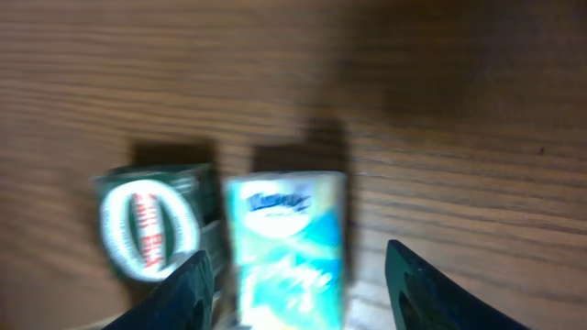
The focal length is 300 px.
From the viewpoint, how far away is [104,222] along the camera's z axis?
6.57 inches

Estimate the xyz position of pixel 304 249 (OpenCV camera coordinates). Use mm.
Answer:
(6, 37, 129)

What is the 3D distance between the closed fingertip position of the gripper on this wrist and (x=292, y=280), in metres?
0.041

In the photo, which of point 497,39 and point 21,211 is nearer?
point 497,39

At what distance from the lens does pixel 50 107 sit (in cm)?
19.5

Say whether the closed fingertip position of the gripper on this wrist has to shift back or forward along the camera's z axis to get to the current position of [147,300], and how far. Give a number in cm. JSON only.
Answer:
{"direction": "back", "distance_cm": 2.9}

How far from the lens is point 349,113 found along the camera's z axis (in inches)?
5.72

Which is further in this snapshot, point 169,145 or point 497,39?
point 169,145

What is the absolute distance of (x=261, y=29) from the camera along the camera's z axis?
0.150 m

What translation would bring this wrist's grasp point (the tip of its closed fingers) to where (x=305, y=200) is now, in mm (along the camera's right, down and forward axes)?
(7, -19, 33)

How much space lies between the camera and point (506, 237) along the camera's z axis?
136 mm

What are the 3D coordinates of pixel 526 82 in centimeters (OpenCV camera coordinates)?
(9.9, -3.4, 12.4)

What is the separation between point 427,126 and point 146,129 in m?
0.156

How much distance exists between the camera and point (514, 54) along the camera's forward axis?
0.407ft

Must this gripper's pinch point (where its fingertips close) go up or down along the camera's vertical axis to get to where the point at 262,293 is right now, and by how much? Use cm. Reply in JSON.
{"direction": "down", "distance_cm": 2.6}

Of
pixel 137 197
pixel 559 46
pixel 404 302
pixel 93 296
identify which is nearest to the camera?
pixel 404 302

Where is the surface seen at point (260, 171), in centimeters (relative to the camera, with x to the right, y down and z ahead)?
(-1.7, 0.4, 16.3)

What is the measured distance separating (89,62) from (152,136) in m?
0.062

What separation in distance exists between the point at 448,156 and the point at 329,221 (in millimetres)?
63

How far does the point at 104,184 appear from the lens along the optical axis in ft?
0.530

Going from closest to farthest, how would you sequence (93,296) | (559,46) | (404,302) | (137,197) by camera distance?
1. (404,302)
2. (559,46)
3. (137,197)
4. (93,296)

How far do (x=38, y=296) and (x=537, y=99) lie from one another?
1.123ft

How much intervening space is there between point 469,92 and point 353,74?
51mm

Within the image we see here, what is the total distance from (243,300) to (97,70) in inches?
6.31

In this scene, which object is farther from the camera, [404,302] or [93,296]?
[93,296]

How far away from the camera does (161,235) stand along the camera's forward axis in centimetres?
16.0

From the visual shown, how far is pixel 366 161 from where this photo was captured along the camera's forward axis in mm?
147
